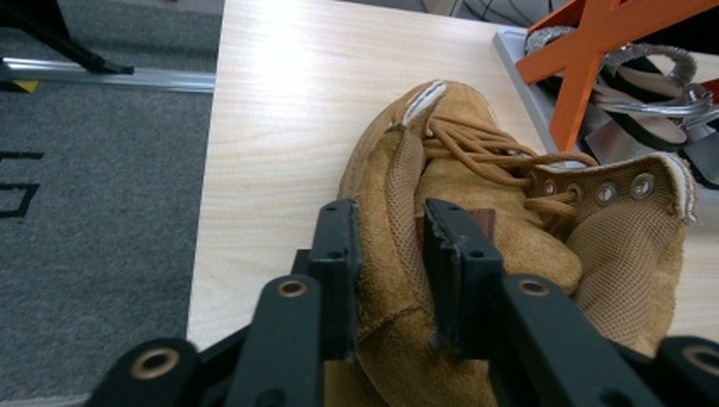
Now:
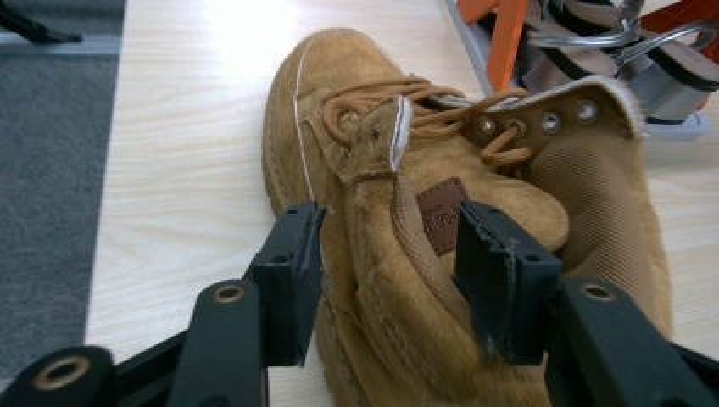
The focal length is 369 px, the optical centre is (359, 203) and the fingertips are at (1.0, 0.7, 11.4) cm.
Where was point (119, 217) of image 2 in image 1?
[213, 249]
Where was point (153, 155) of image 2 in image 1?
[243, 189]
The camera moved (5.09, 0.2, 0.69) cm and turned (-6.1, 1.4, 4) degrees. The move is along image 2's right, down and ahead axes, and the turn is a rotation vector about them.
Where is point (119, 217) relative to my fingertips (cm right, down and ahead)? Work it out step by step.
Match in image 1: (213, 249)
Lens distortion: small
Corrected for the turn = (213, 249) rotated by (6.1, -1.4, -4) degrees = (206, 220)
Disparity in x = 206 - 119 = 87 px
Pixels from centre = 206 - 359 = -153 px
Depth = (focal length · move right - pixels from centre · move ahead) / disparity = (369 · 5.09 - (-153) · 0.69) / 87 = (1878.21 - (-105.57)) / 87 = 1983.78 / 87 = 22.8 cm
Right of the camera = (x - centre x) · depth / focal length = (119 - 359) · 22.8 / 369 = -14.8 cm
Down from the camera = (y - centre y) · depth / focal length = (217 - 203) · 22.8 / 369 = 0.9 cm
From the fingertips = (right, down, depth) - fingertips = (-14.8, 0.9, 22.8) - (1.0, 0.7, 11.4) = (-15.8, 0.2, 11.4) cm
Would closing now pinch that exact spot? no
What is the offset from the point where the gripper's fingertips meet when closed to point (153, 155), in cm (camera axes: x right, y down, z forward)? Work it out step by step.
Match in image 1: (243, 189)
Lens distortion: small
Corrected for the turn = (243, 189) rotated by (6.1, -1.4, -4) degrees = (230, 158)
Disparity in x = 230 - 153 = 77 px
Pixels from centre = 230 - 359 = -129 px
Depth = (focal length · move right - pixels from centre · move ahead) / disparity = (369 · 5.09 - (-129) · 0.69) / 77 = (1878.21 - (-89.01)) / 77 = 1967.22 / 77 = 25.5 cm
Right of the camera = (x - centre x) · depth / focal length = (153 - 359) · 25.5 / 369 = -14.2 cm
Down from the camera = (y - centre y) · depth / focal length = (155 - 203) · 25.5 / 369 = -3.3 cm
From the fingertips = (right, down, depth) - fingertips = (-14.2, -3.3, 25.5) - (1.0, 0.7, 11.4) = (-15.2, -4.0, 14.1) cm
Would closing now pinch that exact spot? no
